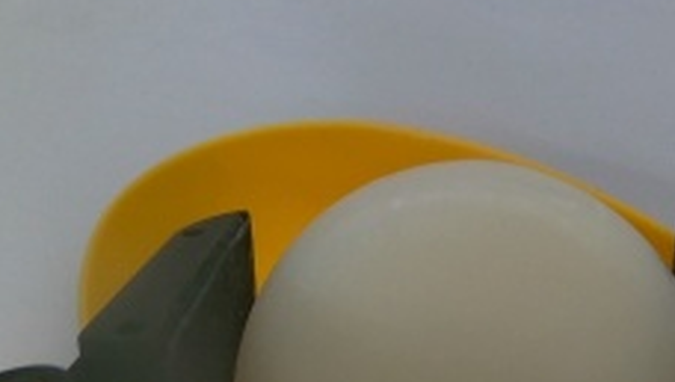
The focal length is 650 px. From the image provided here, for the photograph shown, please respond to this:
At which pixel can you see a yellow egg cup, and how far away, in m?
(270, 170), 0.117 m

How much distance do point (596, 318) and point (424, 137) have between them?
47 millimetres

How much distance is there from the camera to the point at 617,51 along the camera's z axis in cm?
18.2

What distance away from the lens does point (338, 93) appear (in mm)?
190

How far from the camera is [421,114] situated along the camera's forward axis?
183 mm

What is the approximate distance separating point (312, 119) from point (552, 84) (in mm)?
70

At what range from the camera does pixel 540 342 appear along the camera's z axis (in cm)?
7.1

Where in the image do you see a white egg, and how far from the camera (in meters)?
(469, 359), 0.071 meters

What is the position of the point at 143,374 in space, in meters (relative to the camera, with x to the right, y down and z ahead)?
(-0.019, 0.018, 0.066)

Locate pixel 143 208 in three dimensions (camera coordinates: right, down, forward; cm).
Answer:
(-3.4, 0.3, 12.0)

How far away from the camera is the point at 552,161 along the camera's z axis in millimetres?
170

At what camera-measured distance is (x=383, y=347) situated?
0.241 feet

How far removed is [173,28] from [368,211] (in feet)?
0.50

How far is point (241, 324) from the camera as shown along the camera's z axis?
0.302 ft

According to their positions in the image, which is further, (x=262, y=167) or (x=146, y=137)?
(x=146, y=137)

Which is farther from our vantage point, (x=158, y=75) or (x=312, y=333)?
(x=158, y=75)

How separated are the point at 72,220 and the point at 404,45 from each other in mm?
107

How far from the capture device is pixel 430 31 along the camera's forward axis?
195 mm

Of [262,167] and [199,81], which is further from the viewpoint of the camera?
[199,81]
